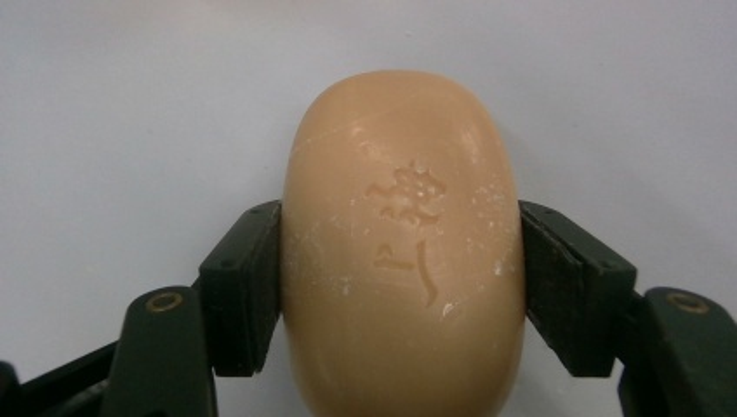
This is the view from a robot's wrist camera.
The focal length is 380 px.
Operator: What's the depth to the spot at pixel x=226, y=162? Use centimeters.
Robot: 12.4 centimetres.
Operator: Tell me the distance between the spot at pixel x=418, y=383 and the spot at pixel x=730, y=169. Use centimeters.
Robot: 13.1 centimetres.
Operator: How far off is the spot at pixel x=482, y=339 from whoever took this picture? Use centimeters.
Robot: 6.9 centimetres.
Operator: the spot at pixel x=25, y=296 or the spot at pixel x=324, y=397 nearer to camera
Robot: The spot at pixel x=324, y=397.
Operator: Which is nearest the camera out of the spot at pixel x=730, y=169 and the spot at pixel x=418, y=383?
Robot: The spot at pixel x=418, y=383.
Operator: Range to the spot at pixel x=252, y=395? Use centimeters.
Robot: 10.1 centimetres.
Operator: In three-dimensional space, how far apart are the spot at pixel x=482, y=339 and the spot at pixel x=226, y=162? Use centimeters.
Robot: 9.6 centimetres.
